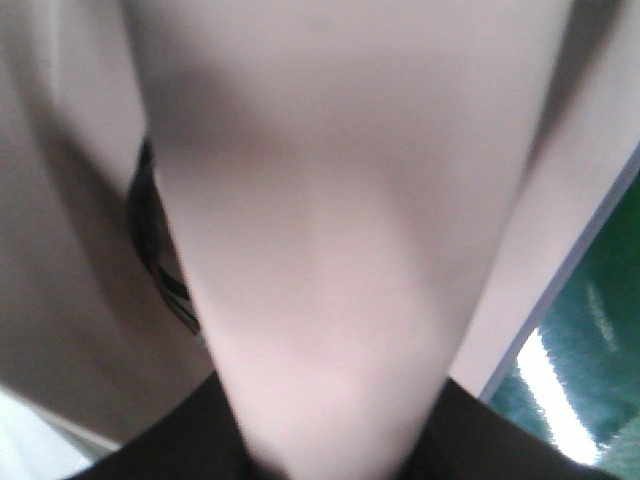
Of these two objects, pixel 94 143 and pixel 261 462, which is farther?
pixel 94 143

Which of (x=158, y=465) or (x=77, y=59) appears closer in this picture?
(x=158, y=465)

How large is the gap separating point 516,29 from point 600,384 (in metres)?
0.136

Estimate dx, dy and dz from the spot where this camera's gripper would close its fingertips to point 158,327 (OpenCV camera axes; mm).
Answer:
(-57, 6, 54)

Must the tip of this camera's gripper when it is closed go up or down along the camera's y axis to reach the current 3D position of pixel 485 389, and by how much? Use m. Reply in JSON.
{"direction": "down", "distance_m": 0.024}

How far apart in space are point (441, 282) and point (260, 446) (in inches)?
1.70

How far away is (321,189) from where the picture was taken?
6.1cm

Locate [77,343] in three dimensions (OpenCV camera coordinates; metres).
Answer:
(-0.066, 0.032, 0.136)

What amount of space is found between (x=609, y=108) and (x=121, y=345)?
14.9cm

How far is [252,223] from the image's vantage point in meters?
0.063

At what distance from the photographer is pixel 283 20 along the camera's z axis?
0.055 meters

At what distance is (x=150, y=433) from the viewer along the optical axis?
2.73 inches

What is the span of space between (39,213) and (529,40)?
0.436ft

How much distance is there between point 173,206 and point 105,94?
0.098 metres

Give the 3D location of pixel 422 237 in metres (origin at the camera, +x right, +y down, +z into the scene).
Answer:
(0.013, 0.002, 0.064)

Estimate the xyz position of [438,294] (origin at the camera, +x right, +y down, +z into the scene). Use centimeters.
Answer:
(1.6, 1.0, 6.8)

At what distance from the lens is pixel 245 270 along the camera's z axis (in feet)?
0.215

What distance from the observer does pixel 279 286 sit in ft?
0.215

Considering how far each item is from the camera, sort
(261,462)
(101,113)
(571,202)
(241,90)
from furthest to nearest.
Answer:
(101,113)
(571,202)
(261,462)
(241,90)

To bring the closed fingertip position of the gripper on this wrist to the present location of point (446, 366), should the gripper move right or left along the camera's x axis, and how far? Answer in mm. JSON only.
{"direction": "right", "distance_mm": 20}

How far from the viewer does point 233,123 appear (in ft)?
0.199

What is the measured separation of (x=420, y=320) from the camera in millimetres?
68

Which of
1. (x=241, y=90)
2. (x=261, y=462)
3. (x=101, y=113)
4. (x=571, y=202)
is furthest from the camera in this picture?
(x=101, y=113)

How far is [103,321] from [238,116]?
0.378 feet

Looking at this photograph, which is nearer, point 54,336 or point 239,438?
point 239,438

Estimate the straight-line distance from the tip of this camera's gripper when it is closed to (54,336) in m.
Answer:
0.070

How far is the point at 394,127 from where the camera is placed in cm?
5.9
